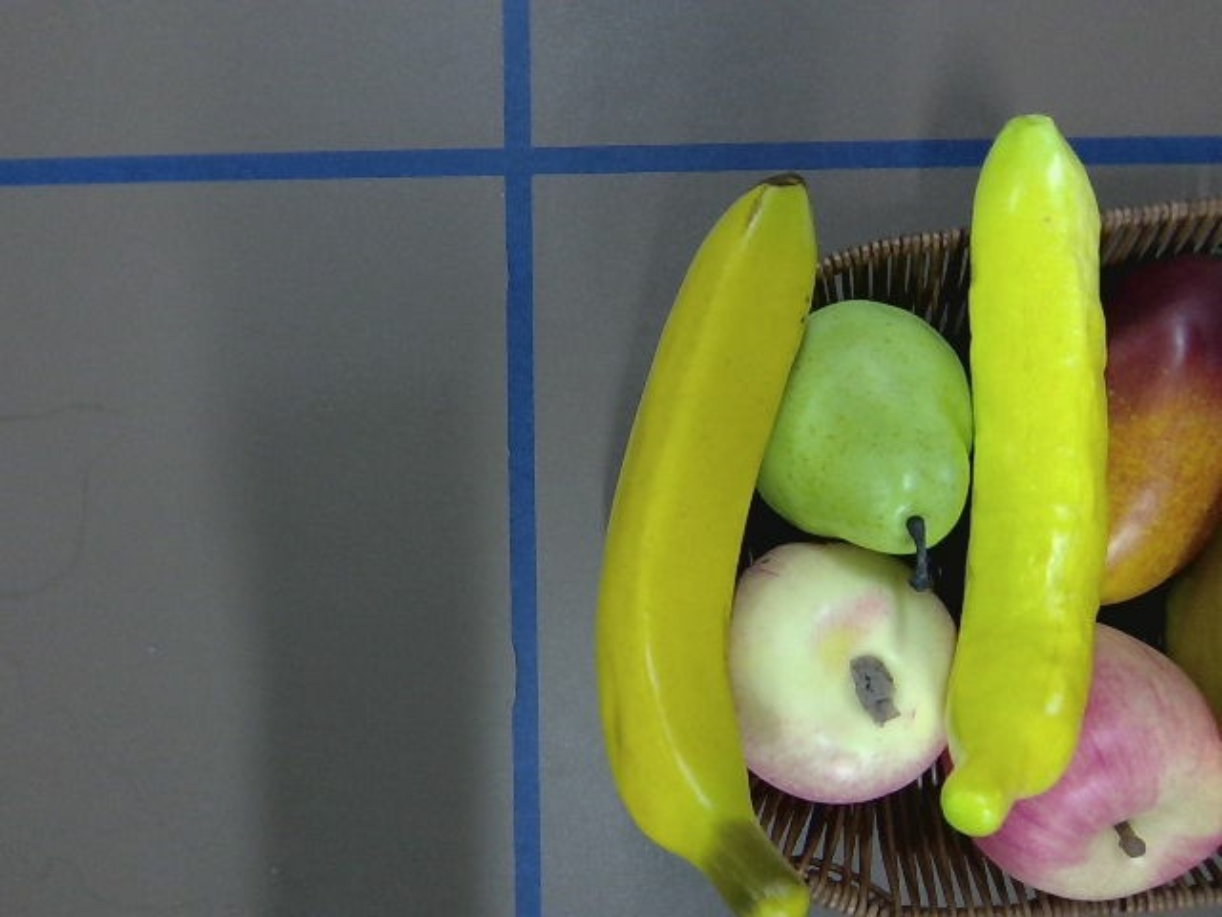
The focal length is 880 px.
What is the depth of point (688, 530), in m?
0.259
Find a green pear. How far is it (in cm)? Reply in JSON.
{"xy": [871, 421], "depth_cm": 25.2}
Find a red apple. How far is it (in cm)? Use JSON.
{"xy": [1098, 793], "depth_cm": 25.1}
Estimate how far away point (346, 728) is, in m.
0.343
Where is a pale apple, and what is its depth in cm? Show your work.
Location: (841, 667)
Edge pixels: (829, 803), (850, 546)
Apparent size = sqrt((850 - 829)^2 + (803 - 546)^2) = 258 px
Real size ≈ 7.7 cm
Depth = focal length * real size / apparent size = 880 * 7.7 / 258 = 26.3 cm
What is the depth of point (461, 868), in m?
0.343
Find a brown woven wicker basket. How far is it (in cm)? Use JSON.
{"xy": [886, 872], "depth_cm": 30.5}
